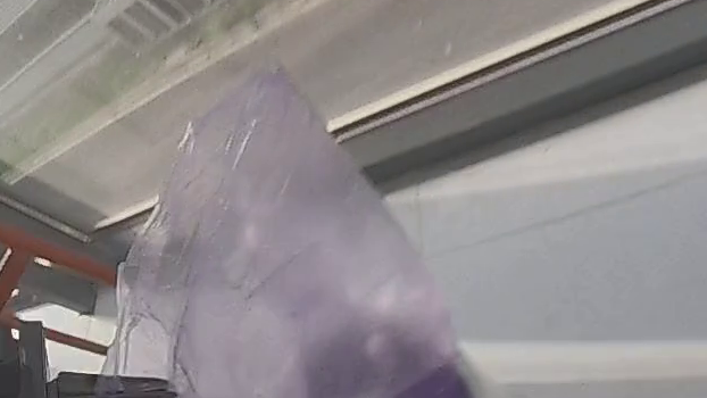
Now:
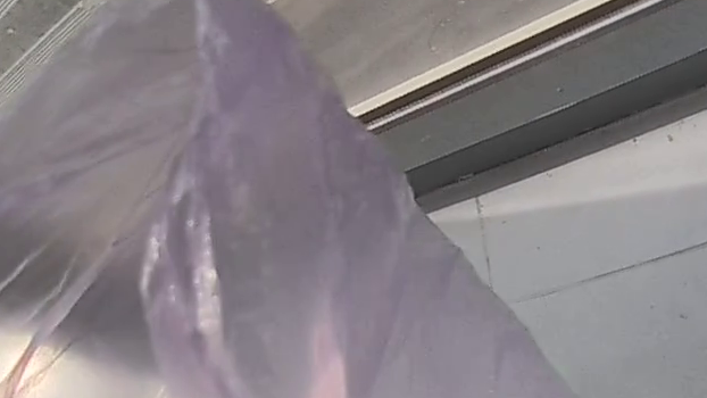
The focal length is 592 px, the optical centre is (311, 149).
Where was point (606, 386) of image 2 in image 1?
[489, 307]
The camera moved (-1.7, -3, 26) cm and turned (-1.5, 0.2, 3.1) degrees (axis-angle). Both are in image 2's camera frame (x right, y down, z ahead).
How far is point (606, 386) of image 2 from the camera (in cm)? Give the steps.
Same point in image 1: (489, 307)
Lens distortion: too large to triangulate
Estimated depth ≈ 42.5 cm
